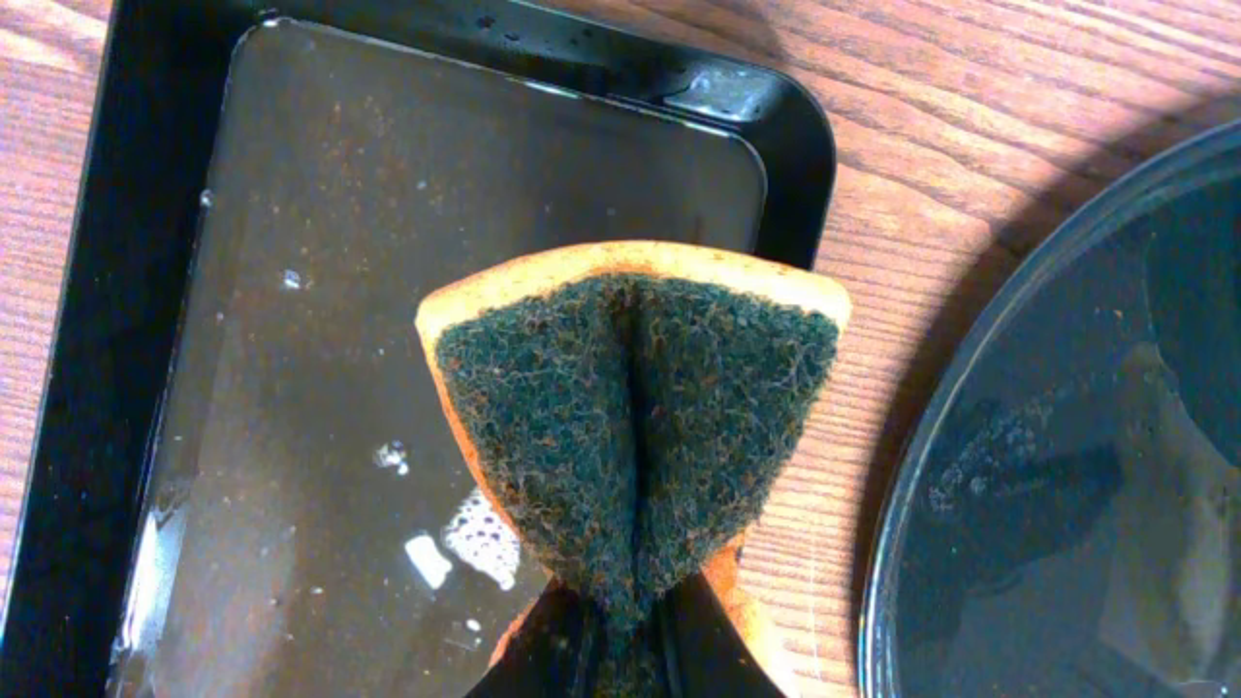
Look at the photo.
Comparing the sponge and the small rectangular black tray near (687, 86), the more distant object is the small rectangular black tray.
Side to side, the width of the sponge is about 1.7 in.
The estimated depth of the wet rectangular tray near (446, 136) from the camera is 7.8 in.
